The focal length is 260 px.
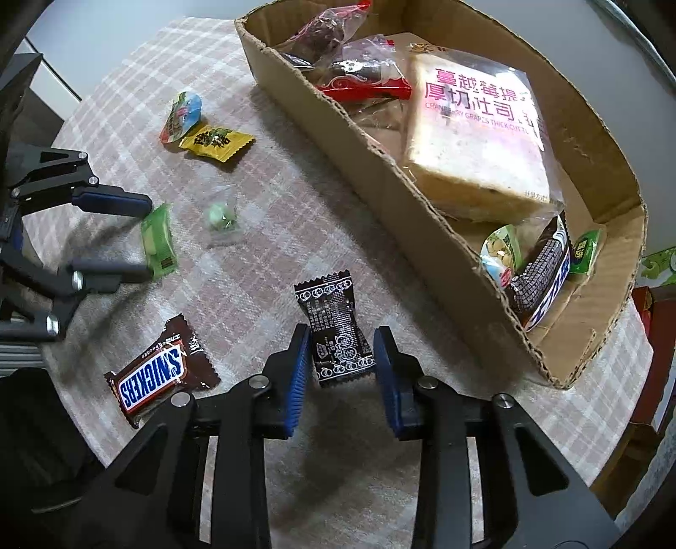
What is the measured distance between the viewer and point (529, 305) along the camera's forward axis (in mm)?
96

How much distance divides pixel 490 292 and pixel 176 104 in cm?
21.4

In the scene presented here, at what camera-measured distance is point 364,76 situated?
0.372ft

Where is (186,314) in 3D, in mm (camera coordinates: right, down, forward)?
(-85, 27, 127)

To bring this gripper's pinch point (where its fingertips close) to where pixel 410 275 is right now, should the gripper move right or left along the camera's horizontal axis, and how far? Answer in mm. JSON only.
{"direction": "right", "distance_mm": 35}

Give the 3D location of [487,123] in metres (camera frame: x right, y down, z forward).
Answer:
(0.072, -0.070, 0.098)

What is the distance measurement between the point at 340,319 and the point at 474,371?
8.0cm

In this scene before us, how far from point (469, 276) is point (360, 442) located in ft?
0.34

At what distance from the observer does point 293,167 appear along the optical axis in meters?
0.14

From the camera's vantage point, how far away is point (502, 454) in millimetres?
46

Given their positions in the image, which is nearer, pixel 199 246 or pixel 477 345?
pixel 477 345

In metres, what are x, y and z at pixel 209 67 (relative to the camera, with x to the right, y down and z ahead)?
(-0.119, -0.183, 0.164)

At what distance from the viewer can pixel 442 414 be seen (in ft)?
0.20

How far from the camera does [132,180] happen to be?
0.14 meters

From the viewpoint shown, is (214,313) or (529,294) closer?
(529,294)

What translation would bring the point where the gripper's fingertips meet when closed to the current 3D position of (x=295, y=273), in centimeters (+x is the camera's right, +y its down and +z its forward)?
(-2.3, -3.3, 0.1)

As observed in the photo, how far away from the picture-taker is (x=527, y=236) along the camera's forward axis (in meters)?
0.12

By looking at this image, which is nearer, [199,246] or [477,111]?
[477,111]

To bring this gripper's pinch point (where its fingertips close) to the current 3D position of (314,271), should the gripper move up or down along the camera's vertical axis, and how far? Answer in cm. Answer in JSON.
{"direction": "up", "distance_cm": 3.4}

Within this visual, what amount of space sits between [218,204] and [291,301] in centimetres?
6.7

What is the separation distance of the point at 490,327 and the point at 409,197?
5.4 cm

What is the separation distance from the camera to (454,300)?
3.90 inches

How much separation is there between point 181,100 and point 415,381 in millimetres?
218

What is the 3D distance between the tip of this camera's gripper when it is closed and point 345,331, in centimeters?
1.2

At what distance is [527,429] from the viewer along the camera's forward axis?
5.0 cm
